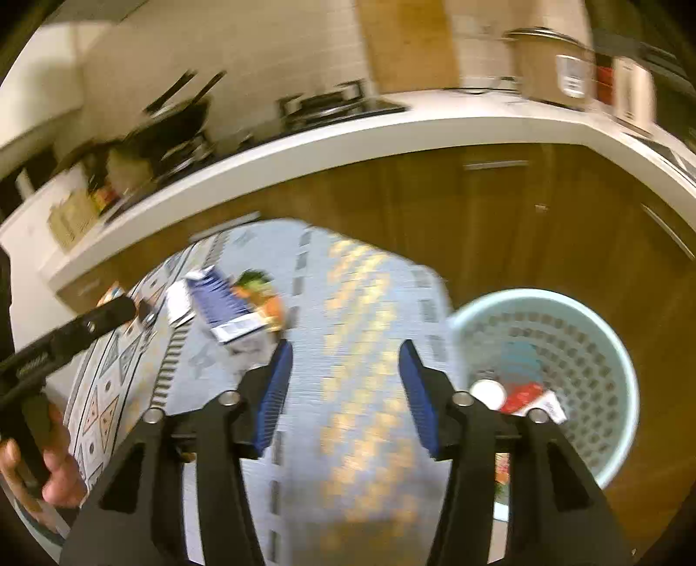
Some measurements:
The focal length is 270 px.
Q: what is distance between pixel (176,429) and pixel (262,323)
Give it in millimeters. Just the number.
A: 119
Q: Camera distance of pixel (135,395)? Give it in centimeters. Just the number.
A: 22.4
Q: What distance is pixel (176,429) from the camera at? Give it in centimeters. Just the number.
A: 6.2
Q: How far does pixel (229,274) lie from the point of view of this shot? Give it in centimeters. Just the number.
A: 33.1
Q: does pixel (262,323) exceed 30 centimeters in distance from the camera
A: No
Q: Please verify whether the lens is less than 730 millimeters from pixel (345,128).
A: Yes
